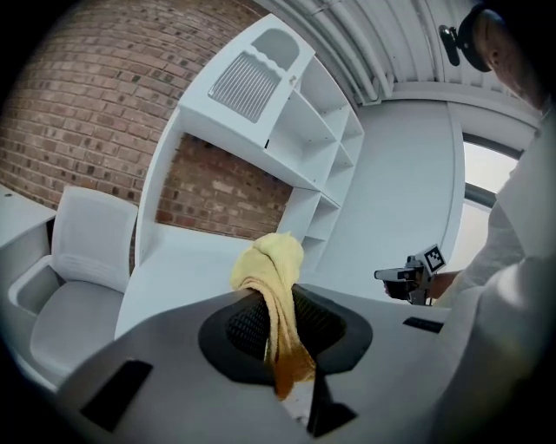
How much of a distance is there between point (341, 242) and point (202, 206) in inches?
45.61

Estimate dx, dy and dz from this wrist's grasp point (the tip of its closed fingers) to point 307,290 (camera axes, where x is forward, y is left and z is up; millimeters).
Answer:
(-18, -14, 0)

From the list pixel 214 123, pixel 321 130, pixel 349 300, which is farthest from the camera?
pixel 321 130

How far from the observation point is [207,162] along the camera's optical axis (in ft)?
1.93

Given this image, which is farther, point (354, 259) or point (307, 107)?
point (354, 259)

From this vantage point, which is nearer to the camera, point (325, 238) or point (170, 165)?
point (170, 165)

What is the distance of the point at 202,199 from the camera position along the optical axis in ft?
2.08

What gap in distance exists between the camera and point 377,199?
99.8 cm

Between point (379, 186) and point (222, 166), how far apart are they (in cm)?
126.9

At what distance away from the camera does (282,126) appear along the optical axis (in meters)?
0.68

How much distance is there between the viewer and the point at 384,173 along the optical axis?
0.98 meters

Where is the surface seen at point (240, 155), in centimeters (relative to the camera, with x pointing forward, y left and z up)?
(58.2, 18.5, 31.8)

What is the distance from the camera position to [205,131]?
391 mm

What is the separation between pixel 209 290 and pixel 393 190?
1421mm

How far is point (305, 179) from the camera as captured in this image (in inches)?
23.33

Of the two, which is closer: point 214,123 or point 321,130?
point 214,123

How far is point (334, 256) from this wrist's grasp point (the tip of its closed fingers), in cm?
121.6

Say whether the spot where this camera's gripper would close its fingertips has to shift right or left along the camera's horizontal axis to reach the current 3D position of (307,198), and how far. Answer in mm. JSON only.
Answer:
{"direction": "right", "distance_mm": 166}

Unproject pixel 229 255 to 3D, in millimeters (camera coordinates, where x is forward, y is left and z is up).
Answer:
(669, 262, -186)

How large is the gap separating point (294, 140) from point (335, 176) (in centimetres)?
41.9

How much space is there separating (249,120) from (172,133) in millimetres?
252

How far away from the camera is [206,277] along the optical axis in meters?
0.42

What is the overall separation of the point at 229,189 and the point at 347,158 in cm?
78.9

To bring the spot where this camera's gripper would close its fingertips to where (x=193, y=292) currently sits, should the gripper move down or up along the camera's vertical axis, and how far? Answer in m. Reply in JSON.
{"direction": "down", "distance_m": 0.163}

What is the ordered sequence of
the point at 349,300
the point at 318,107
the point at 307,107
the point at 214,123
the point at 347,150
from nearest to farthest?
the point at 349,300 → the point at 214,123 → the point at 307,107 → the point at 318,107 → the point at 347,150

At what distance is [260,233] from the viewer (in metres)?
0.93

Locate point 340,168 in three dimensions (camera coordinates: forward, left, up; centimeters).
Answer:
(92.5, -48.0, 41.1)
